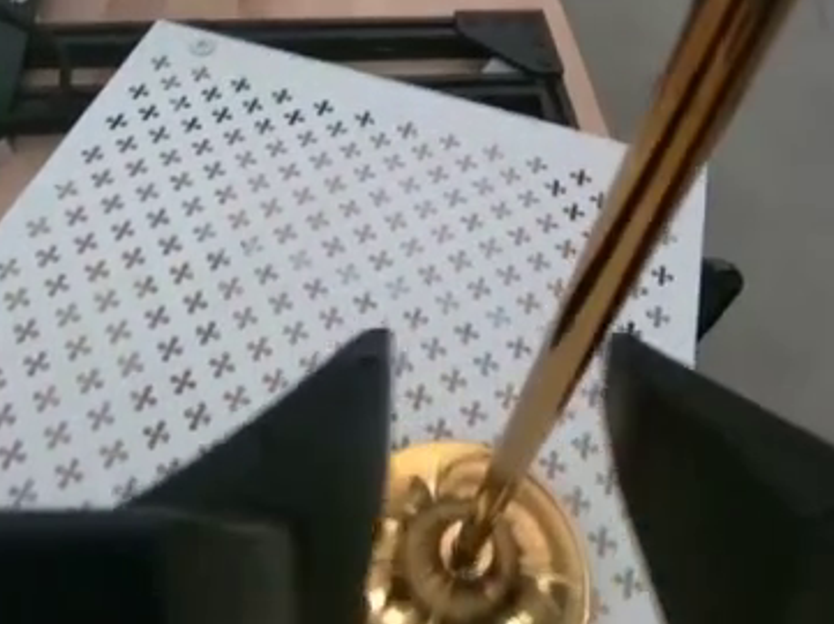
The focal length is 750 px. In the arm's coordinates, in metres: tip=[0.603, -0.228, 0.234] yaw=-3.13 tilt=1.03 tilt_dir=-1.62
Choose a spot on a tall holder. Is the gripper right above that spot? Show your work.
Tall holder: pixel (477, 578)
Where the gripper would land: (435, 531)
Error right in the picture ≈ 0.009 m
Error up in the picture ≈ -0.010 m
Picture right, in the arm's axes = (cos(yaw), sin(yaw)) = (cos(-3.13), sin(-3.13)) = (-1.000, -0.012)
Picture up, in the arm's axes = (-sin(yaw), cos(yaw)) = (0.012, -1.000)
Move = error right * picture right + error up * picture up = 0.009 * (-1.000, -0.012) + (-0.010) * (0.012, -1.000) = (-0.009, 0.010) m
Goal = tip + move = (0.603, -0.228) + (-0.009, 0.010) = (0.594, -0.218) m
Length of the move = sqrt((-0.009)^2 + 0.010^2) = 0.013 m
Lined up (within 0.02 m)? 0.013 < 0.02, so yes
